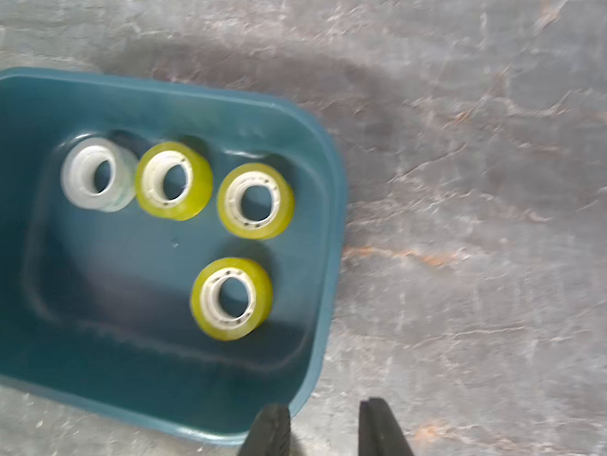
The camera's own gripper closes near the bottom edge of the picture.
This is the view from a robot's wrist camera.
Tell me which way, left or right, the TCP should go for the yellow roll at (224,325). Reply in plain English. The answer is left.
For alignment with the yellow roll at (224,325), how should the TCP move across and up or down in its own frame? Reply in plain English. It's 0.065 metres to the left and 0.070 metres down.
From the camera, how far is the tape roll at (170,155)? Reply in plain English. About 0.251 metres from the camera.
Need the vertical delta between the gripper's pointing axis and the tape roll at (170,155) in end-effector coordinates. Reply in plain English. Roughly 0.016 metres up.
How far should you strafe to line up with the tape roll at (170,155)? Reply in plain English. Best guess: 0.107 metres to the left.
